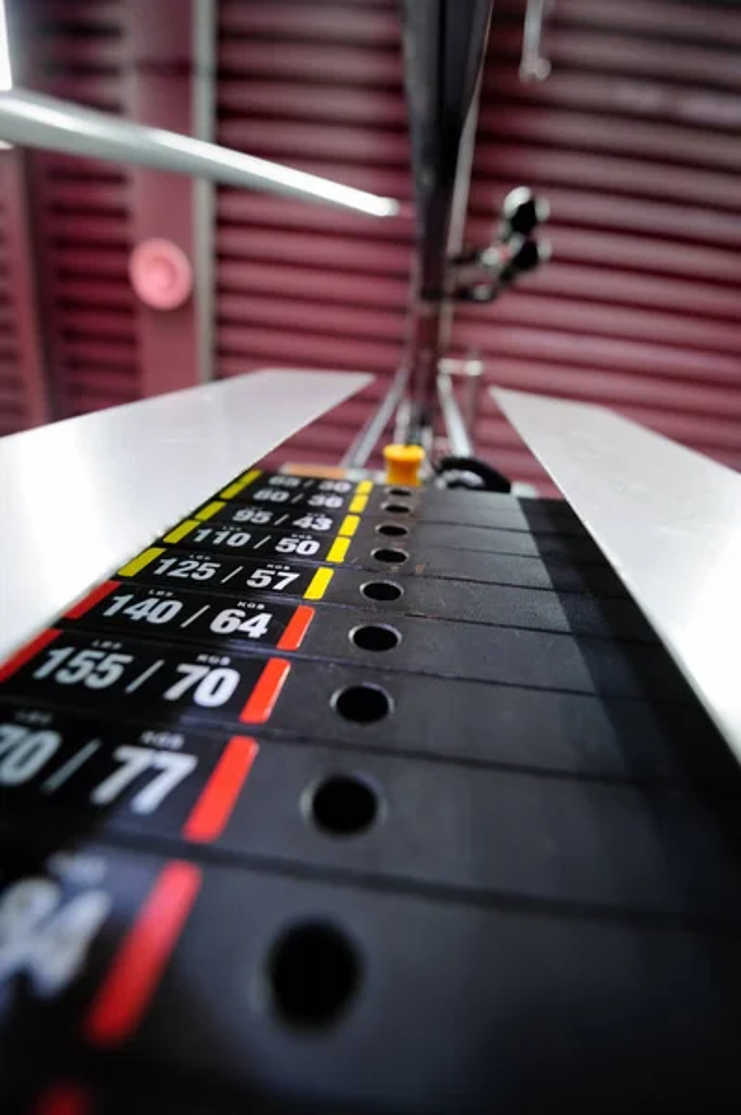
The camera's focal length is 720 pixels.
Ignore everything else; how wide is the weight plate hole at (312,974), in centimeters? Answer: I'd estimate 1.1 centimeters.
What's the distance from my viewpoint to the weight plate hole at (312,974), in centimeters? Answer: Close to 7.4 centimeters.
